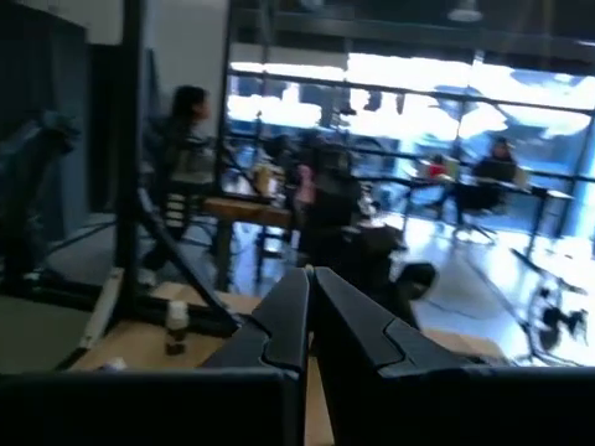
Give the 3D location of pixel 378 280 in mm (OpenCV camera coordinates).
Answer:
(95, 68, 482)

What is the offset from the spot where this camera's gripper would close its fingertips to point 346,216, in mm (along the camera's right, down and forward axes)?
(56, -26, 409)

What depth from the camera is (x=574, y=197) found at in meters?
4.196

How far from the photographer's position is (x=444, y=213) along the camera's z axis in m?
4.414

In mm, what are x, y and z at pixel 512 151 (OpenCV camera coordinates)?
(2179, -725, 4176)

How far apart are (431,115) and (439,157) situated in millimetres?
435

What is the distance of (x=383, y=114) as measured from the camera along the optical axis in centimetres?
418.5

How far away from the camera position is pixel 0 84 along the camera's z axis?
2.372 metres

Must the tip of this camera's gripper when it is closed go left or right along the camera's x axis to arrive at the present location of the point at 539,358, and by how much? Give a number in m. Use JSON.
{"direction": "right", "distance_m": 1.304}

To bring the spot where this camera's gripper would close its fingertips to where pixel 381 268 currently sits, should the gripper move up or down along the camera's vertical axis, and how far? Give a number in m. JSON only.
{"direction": "down", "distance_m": 0.036}

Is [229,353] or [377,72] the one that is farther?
[377,72]

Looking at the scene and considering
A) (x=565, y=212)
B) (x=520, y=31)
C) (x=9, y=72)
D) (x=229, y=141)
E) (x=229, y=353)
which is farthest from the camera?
(x=565, y=212)

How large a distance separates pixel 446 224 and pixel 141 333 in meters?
4.158

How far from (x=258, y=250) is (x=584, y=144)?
11.277 ft

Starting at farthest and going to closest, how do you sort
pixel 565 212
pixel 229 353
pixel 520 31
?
pixel 565 212, pixel 520 31, pixel 229 353

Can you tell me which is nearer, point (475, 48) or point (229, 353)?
point (229, 353)

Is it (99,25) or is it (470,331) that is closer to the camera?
(470,331)

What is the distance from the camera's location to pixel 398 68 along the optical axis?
4082 mm

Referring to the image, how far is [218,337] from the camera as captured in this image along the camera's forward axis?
761 millimetres

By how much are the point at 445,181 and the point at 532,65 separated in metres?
1.352

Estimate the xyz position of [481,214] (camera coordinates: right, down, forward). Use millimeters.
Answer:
(1956, -87, 4384)

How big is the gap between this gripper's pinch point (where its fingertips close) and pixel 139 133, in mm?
663

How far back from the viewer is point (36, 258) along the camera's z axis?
79.6 centimetres

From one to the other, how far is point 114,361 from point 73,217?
2959 millimetres

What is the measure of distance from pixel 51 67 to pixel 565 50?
14.662 feet

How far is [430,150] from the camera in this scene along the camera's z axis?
4220mm

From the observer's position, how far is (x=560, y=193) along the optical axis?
13.789ft
